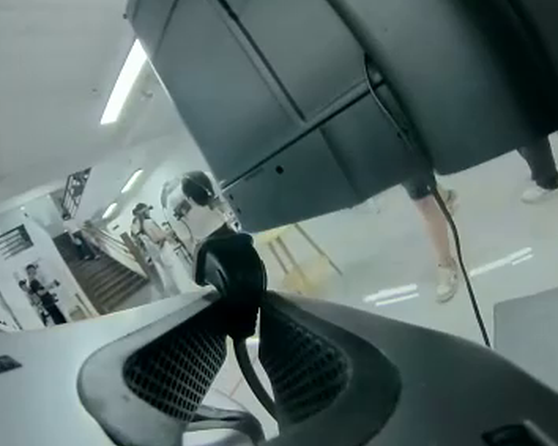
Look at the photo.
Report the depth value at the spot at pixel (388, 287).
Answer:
Depth: 129.7 cm.
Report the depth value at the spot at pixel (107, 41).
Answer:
Depth: 154.4 cm.
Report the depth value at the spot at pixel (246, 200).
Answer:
Depth: 42.1 cm.
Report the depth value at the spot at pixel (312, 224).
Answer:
Depth: 279.7 cm.
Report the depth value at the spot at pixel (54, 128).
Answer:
Depth: 203.1 cm.
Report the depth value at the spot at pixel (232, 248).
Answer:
Depth: 10.5 cm.
